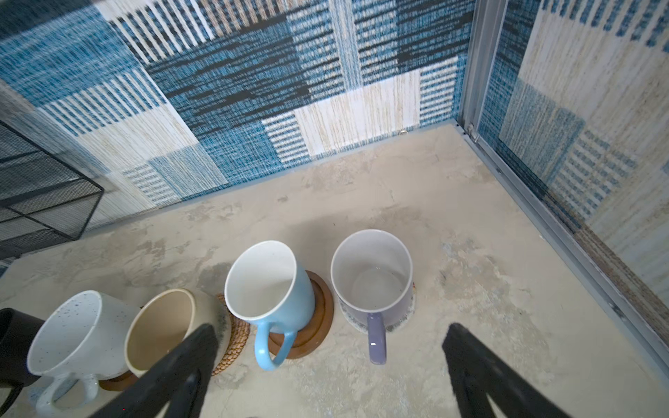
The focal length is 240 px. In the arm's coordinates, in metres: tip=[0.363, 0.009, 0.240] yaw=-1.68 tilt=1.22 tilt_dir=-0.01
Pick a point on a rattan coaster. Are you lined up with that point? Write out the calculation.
Rattan coaster: at (228, 354)
Where the gripper would land if it went straight down: (382, 399)
Error right in the image: about -0.199 m
Error up in the image: about 0.051 m
Image right, in the arm's axes = (cos(yaw), sin(yaw)) = (cos(-1.68), sin(-1.68)) = (-0.109, -0.994)
Image up, in the arm's axes = (-sin(yaw), cos(yaw)) = (0.994, -0.109)
Move = error right * image right + error up * image up = -0.199 * (-0.109, -0.994) + 0.051 * (0.994, -0.109) = (0.072, 0.192) m
Goal = tip + move = (0.363, 0.009) + (0.072, 0.192) = (0.435, 0.201) m
Distance to move = sqrt(0.072^2 + 0.192^2) = 0.205 m
Lined up (within 0.02 m)? 0.205 >= 0.02, so no
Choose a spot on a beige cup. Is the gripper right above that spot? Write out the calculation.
Beige cup: at (179, 309)
Where the gripper would land if it went straight down: (382, 399)
Error right in the image: about -0.245 m
Error up in the image: about 0.090 m
Image right, in the arm's axes = (cos(yaw), sin(yaw)) = (cos(-1.68), sin(-1.68)) = (-0.109, -0.994)
Image up, in the arm's axes = (-sin(yaw), cos(yaw)) = (0.994, -0.109)
Move = error right * image right + error up * image up = -0.245 * (-0.109, -0.994) + 0.090 * (0.994, -0.109) = (0.116, 0.234) m
Goal = tip + move = (0.363, 0.009) + (0.116, 0.234) = (0.479, 0.243) m
Distance to move = sqrt(0.116^2 + 0.234^2) = 0.261 m
Lined up (within 0.02 m)? 0.261 >= 0.02, so no
